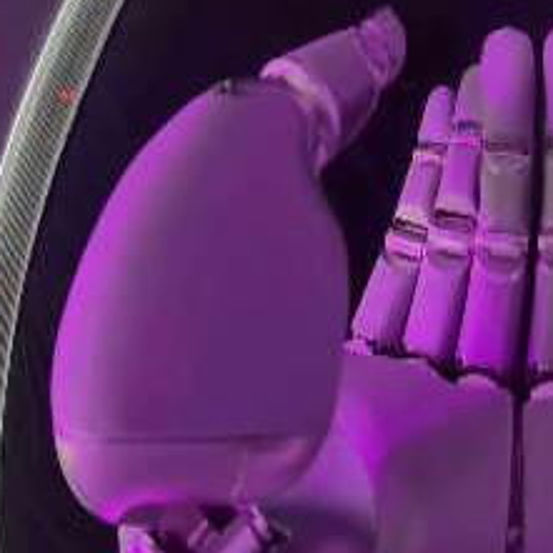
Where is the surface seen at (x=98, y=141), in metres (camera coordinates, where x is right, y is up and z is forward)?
(-0.614, 0.327, 1.045)

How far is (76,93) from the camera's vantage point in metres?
1.119

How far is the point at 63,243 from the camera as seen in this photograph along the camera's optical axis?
1073 millimetres

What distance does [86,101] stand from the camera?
3.708ft

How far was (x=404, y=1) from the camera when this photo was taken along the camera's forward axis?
1.944ft

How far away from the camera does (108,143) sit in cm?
101.5

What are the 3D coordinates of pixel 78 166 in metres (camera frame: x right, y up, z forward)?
(-0.708, 0.266, 1.086)

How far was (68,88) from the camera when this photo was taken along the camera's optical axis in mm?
1098

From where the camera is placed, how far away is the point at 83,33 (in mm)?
1076

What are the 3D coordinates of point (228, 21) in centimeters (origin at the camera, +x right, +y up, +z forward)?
(-15.2, 55.9, 83.6)

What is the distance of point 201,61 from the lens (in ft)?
2.839

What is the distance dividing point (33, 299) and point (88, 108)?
0.604 m

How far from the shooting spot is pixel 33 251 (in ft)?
3.836
